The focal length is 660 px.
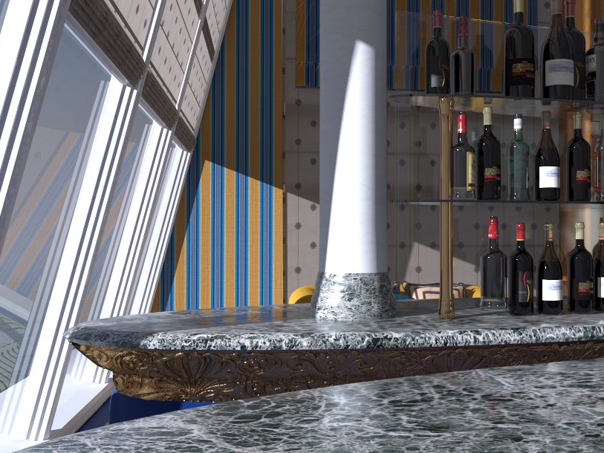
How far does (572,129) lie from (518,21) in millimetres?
378

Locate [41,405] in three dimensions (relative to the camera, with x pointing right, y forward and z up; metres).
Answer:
(-1.51, 3.91, -1.04)

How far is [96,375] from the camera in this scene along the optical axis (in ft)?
17.7

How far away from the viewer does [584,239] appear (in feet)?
6.20

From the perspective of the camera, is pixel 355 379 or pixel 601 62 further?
pixel 601 62

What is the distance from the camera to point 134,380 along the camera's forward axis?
1.54 m

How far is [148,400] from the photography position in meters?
1.53

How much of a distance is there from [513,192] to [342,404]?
1.06 meters

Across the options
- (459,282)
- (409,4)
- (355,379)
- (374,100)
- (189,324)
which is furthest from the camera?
(409,4)

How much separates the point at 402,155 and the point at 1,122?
5.02ft

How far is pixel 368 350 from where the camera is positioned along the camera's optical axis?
4.65ft

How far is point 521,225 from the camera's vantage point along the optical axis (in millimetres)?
1722

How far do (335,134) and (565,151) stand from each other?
63 centimetres

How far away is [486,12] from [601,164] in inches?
233

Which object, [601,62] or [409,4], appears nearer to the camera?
[601,62]

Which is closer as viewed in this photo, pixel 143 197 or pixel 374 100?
pixel 374 100

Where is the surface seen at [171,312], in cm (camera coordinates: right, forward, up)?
(-36, 184, -24)

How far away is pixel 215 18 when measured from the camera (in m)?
6.38

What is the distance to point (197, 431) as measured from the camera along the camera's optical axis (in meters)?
0.71

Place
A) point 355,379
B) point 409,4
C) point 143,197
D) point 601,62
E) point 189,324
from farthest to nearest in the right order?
point 409,4 > point 143,197 > point 601,62 > point 189,324 > point 355,379

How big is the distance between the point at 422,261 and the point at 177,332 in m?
0.68

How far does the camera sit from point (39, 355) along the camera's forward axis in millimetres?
7853

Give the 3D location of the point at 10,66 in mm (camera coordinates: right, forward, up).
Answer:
(-1047, 2438, 576)
